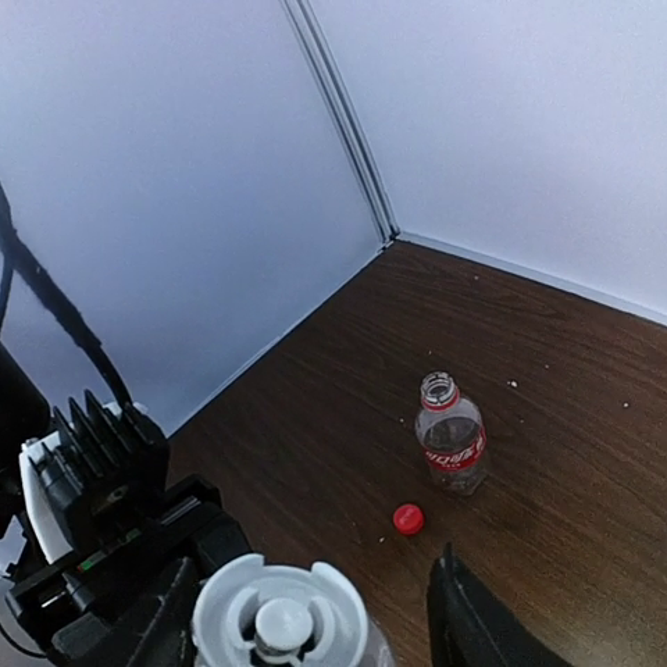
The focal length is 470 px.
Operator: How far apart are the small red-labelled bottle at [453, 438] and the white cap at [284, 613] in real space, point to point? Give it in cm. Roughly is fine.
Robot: 31
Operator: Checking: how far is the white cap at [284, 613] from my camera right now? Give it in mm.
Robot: 105
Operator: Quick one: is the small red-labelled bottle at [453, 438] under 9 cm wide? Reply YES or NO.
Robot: YES
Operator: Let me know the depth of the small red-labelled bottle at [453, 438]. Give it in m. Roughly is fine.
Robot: 0.39
